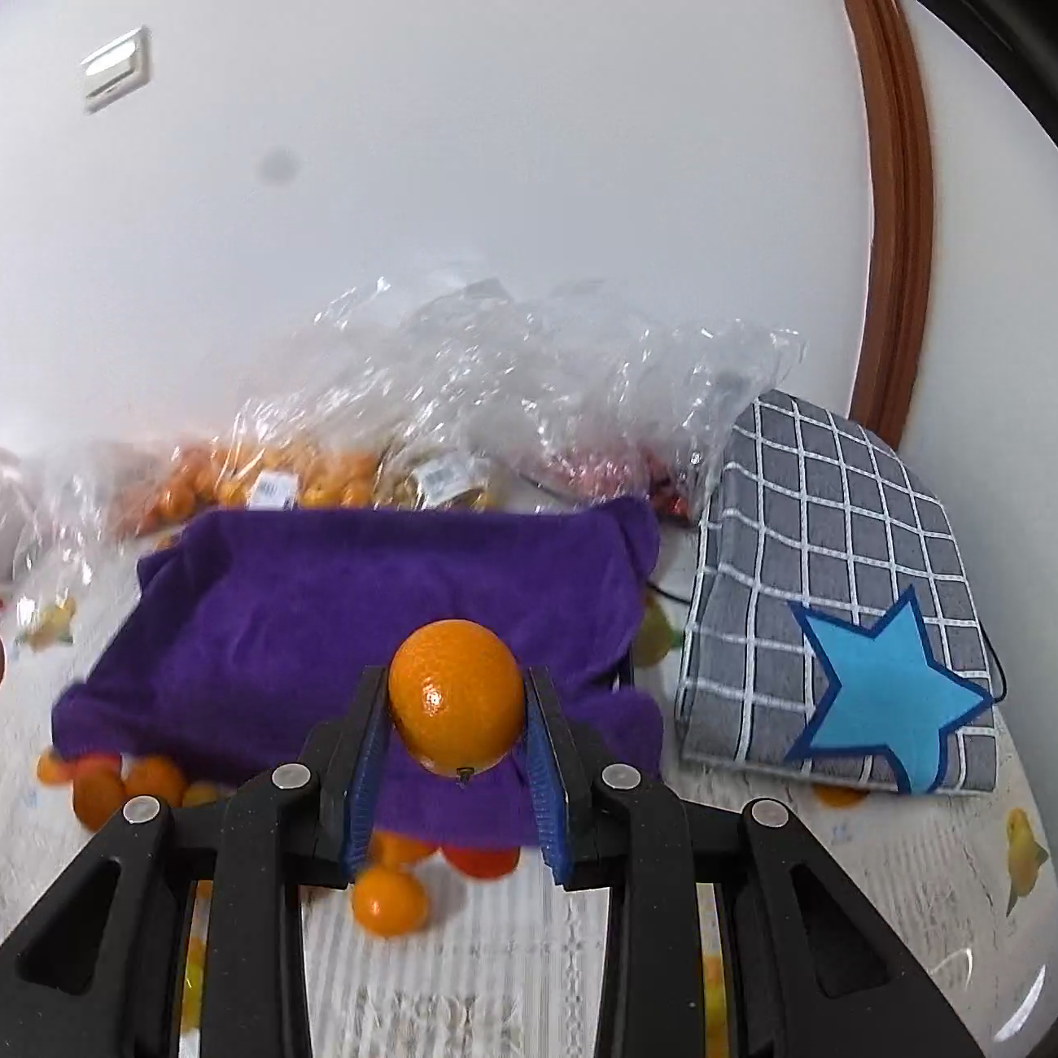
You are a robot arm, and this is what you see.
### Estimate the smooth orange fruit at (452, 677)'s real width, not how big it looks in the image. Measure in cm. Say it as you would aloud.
three centimetres

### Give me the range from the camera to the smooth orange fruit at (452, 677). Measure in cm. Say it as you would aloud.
ten centimetres

